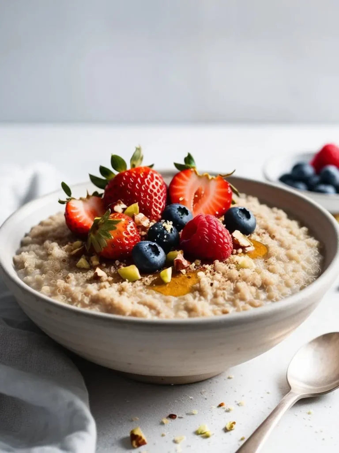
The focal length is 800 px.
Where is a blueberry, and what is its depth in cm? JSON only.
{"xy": [148, 257], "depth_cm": 35.6}
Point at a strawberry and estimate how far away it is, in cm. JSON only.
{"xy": [133, 185], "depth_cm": 39.7}
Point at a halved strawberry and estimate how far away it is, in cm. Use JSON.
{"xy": [200, 190], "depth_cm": 41.1}
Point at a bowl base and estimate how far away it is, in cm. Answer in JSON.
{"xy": [168, 378], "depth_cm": 35.6}
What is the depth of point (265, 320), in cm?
32.4
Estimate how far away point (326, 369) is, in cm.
36.8
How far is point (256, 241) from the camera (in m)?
0.39
